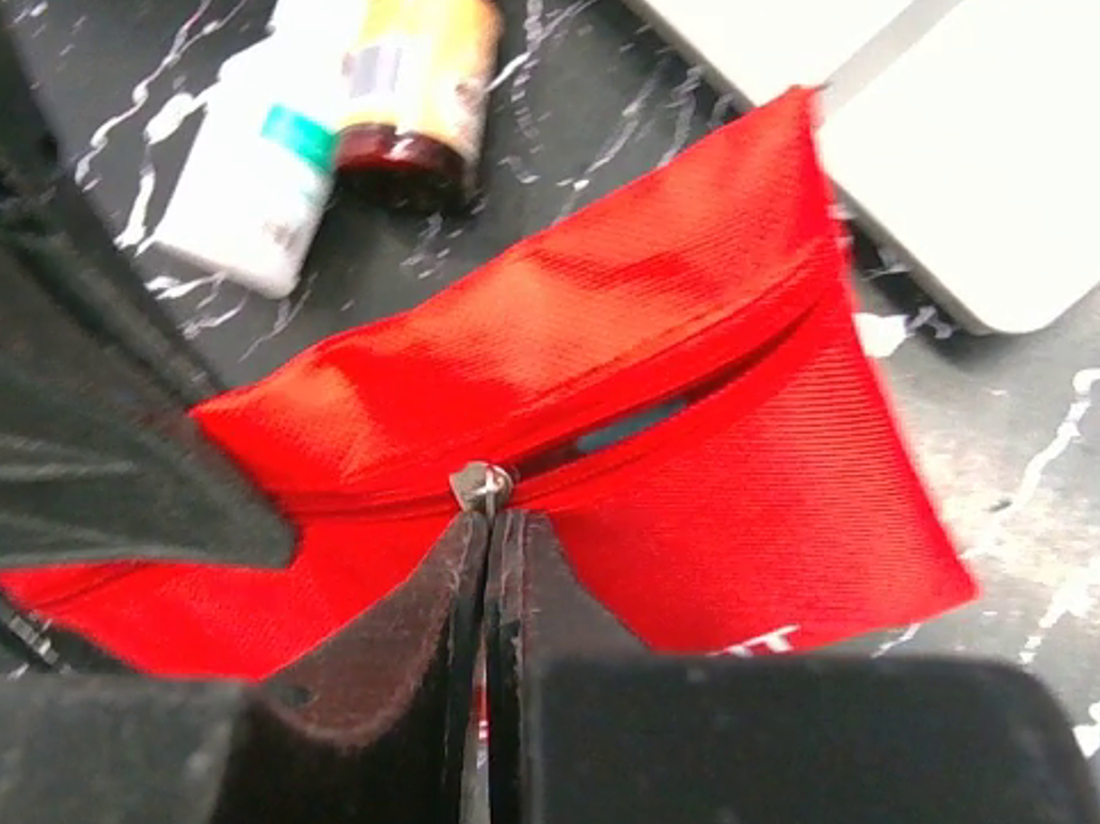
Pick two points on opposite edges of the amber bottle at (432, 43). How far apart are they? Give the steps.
Real size ≈ 4.1 cm
Opposite edges: (361, 32), (494, 53)
Size in pixels = √((494 - 361)² + (53 - 32)²) = 135 px
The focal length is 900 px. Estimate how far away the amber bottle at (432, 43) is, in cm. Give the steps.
Distance = focal length · real size / size in pixels = 900 · 4.1 / 135 = 27.3 cm
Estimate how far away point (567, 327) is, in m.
0.134
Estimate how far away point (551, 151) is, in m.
0.296
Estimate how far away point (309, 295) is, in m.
0.311
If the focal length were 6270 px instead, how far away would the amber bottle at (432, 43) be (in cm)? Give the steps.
Distance = focal length · real size / size in pixels = 6270 · 4.1 / 135 = 190.4 cm
